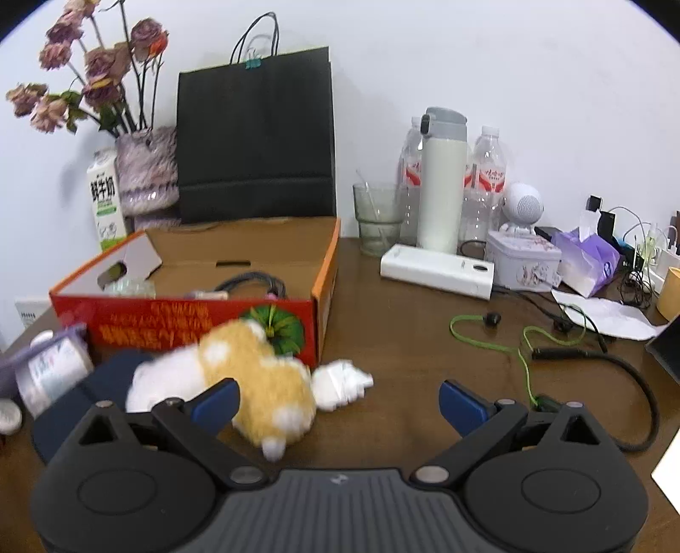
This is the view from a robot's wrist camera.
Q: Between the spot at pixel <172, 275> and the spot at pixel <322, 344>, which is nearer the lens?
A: the spot at pixel <322, 344>
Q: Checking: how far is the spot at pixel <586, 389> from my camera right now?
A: 22.4 centimetres
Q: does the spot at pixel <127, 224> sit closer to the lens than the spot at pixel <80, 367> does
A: no
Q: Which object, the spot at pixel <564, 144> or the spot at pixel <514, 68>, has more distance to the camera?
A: the spot at pixel <564, 144>
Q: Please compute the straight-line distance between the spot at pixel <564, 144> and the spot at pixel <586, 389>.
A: 52.9 centimetres
